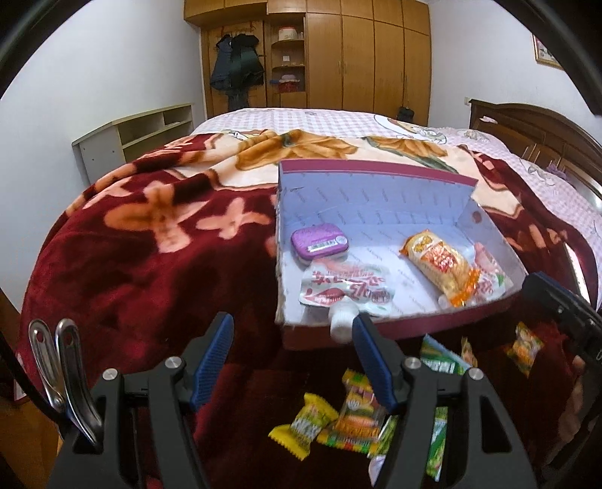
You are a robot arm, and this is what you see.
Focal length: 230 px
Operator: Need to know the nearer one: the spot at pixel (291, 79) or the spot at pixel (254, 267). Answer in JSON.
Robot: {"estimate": "spot at pixel (254, 267)"}
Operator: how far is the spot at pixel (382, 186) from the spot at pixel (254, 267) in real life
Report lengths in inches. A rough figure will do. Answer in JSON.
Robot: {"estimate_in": 7}
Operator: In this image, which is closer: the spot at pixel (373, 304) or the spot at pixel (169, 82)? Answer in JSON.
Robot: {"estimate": "spot at pixel (373, 304)"}
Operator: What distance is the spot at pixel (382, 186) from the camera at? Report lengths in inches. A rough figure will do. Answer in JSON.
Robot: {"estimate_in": 10}
